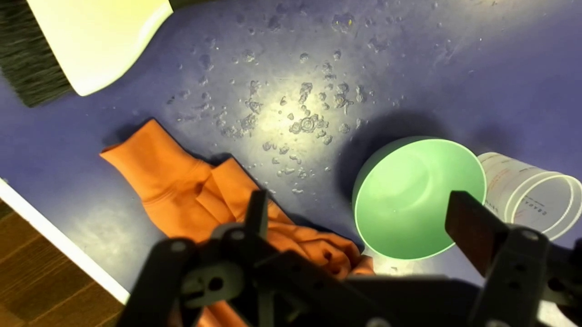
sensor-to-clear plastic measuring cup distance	41.4 cm
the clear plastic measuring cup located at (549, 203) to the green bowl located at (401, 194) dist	17.5 cm
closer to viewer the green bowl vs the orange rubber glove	the orange rubber glove
